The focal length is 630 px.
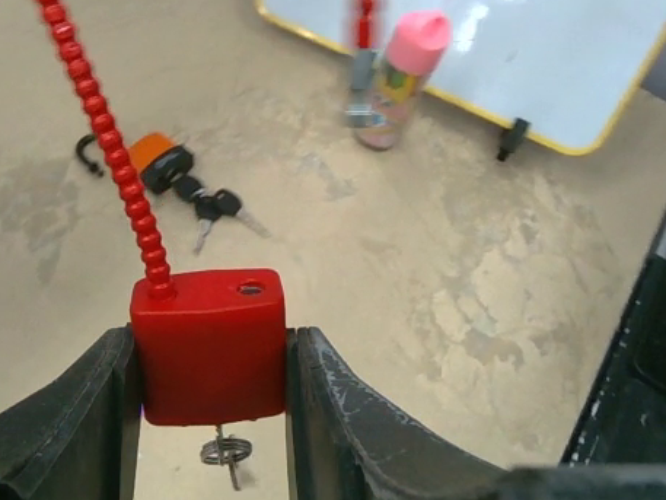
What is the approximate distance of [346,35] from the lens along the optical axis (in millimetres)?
595

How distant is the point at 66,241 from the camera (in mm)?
448

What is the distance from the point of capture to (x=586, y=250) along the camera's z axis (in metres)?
0.573

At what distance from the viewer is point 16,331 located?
1.325ft

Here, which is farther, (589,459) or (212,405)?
(589,459)

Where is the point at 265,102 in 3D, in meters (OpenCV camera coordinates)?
(-0.063, -0.136, 0.573)

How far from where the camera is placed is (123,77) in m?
0.546

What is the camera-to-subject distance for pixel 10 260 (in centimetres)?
42.8

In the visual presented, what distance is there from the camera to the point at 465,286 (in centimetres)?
52.0

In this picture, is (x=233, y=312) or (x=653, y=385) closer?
(x=233, y=312)

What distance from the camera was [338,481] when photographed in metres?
0.071

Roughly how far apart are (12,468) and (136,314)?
0.197 ft

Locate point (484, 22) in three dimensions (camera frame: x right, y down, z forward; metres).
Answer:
(0.132, -0.202, 0.572)

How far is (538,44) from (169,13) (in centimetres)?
34.8

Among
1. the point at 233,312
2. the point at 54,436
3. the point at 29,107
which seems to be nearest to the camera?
the point at 54,436

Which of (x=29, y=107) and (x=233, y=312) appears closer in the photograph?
(x=233, y=312)

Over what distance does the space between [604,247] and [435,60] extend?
0.759 ft

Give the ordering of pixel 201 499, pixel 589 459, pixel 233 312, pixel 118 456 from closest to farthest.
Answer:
pixel 118 456
pixel 233 312
pixel 201 499
pixel 589 459

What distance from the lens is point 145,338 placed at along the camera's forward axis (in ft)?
0.413

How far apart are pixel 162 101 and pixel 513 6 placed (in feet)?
1.050

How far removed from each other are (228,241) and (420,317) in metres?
0.159

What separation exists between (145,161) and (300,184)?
132mm

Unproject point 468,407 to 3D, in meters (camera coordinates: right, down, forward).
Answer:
(0.094, 0.112, 0.464)
